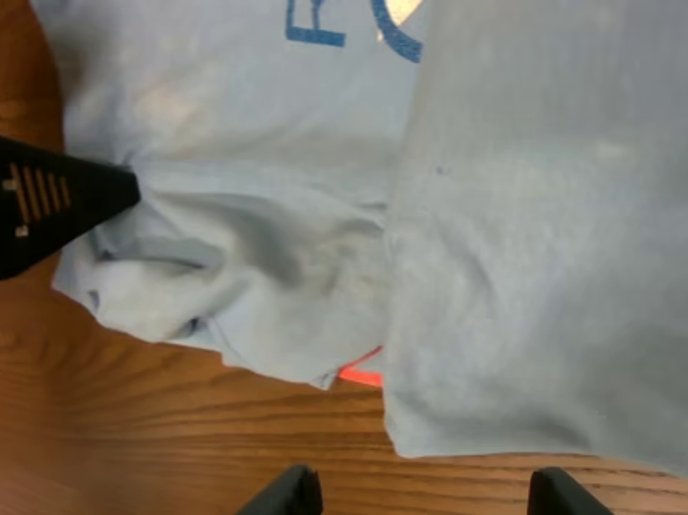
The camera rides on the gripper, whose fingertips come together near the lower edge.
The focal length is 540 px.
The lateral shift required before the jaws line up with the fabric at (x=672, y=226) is 0.08 metres right.
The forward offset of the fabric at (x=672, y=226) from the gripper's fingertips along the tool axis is 0.10 metres.
